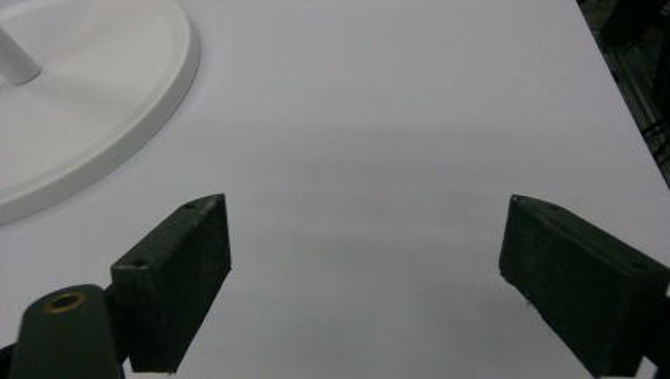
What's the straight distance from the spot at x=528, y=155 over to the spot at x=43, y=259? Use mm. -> about 213 millimetres
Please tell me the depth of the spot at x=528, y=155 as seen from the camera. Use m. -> about 0.151 metres
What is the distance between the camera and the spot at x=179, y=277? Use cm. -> about 6.8 centimetres
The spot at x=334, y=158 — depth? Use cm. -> about 15.9 centimetres
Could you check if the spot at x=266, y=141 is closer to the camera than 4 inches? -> no
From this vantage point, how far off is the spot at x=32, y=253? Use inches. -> about 5.7 inches
